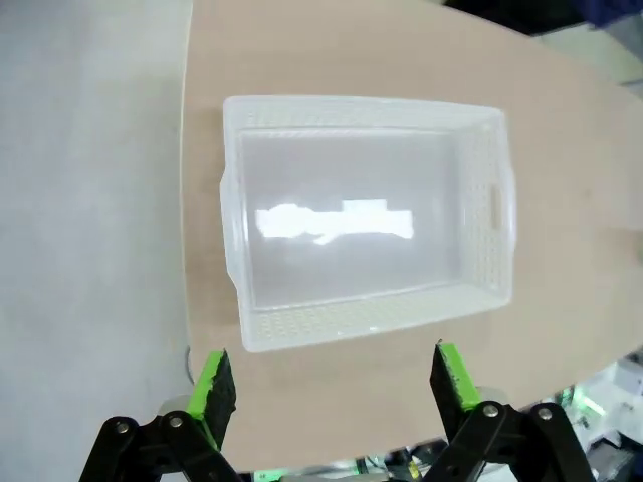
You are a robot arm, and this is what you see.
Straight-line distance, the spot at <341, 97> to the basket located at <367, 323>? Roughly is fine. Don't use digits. Twenty centimetres
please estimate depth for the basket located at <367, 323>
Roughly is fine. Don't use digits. Thirty-three centimetres
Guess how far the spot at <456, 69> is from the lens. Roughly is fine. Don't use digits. Forty centimetres
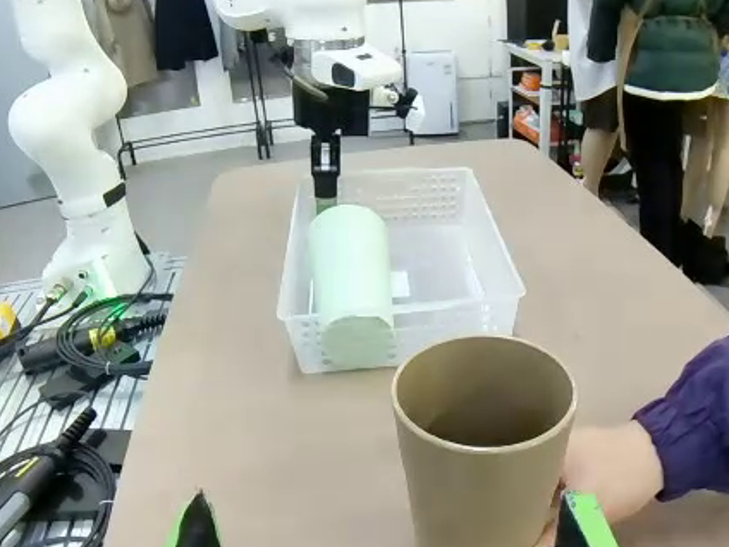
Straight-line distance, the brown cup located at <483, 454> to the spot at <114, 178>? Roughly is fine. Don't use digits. Eighty-six centimetres
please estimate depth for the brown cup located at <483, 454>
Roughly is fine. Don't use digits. Twenty-four centimetres
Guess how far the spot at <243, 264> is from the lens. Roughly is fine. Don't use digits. Seventy-eight centimetres
